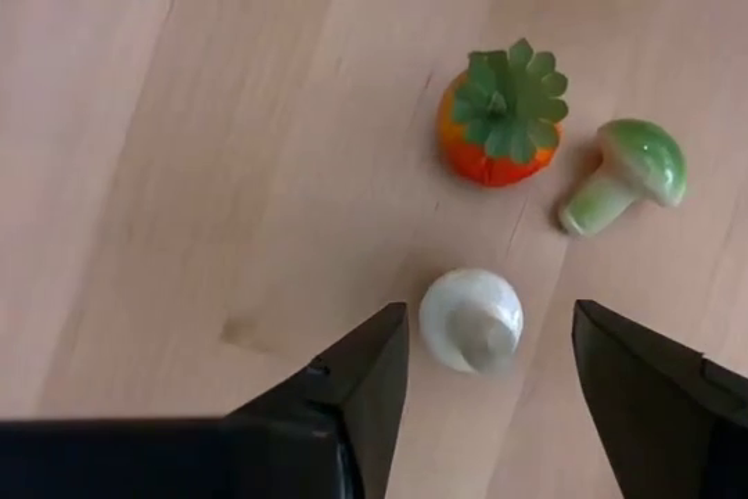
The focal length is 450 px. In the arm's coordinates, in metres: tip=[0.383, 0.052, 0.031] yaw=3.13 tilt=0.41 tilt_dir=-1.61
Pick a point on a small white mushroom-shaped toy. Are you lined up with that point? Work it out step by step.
Small white mushroom-shaped toy: at (471, 319)
Spot straight below the gripper: (481, 322)
Offset right in the image ≈ -0.003 m
Offset up in the image ≈ 0.001 m
Image right, in the arm's axes = (cos(yaw), sin(yaw)) = (cos(3.13), sin(3.13)) = (-1.000, 0.012)
Image up, in the arm's axes = (-sin(yaw), cos(yaw)) = (-0.012, -1.000)
Move = offset right × image right + offset up × image up = -0.003 × (-1.000, 0.012) + 0.001 × (-0.012, -1.000) = (0.003, -0.001) m
New position = tip + move = (0.383, 0.052) + (0.003, -0.001) = (0.386, 0.051) m
Distance to move = √(0.003² + (-0.001)²) = 0.003 m
Lined up (within 0.02 m)? 0.003 < 0.02, so yes
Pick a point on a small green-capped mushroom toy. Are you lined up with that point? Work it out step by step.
Small green-capped mushroom toy: at (626, 175)
Spot straight below the gripper: (481, 322)
Offset right in the image ≈ 0.040 m
Offset up in the image ≈ 0.040 m
Image right, in the arm's axes = (cos(yaw), sin(yaw)) = (cos(3.13), sin(3.13)) = (-1.000, 0.012)
Image up, in the arm's axes = (-sin(yaw), cos(yaw)) = (-0.012, -1.000)
Move = offset right × image right + offset up × image up = 0.040 × (-1.000, 0.012) + 0.040 × (-0.012, -1.000) = (-0.040, -0.040) m
New position = tip + move = (0.383, 0.052) + (-0.040, -0.040) = (0.343, 0.012) m
Distance to move = √((-0.040)² + (-0.040)²) = 0.057 m
Lined up (within 0.02 m)? 0.057 ≥ 0.02, so no
